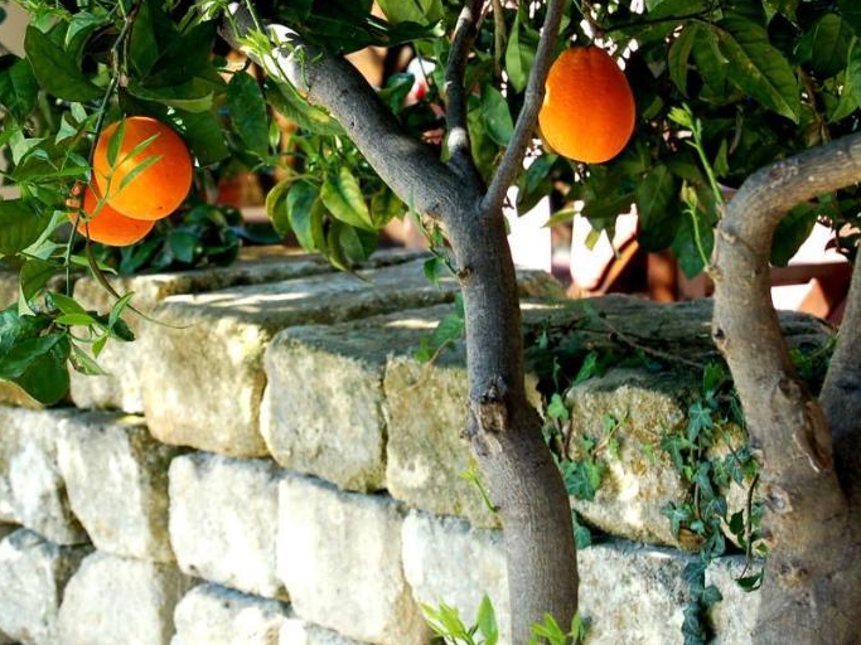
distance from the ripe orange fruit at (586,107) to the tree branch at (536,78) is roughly 0.21 m
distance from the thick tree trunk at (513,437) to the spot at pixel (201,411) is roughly 1.05 m
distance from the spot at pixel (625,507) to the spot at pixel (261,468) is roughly 0.54 m
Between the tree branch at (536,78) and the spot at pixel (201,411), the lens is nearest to the tree branch at (536,78).
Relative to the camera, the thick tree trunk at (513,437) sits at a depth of 1.54 m.
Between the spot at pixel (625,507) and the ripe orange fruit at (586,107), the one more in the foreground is the ripe orange fruit at (586,107).
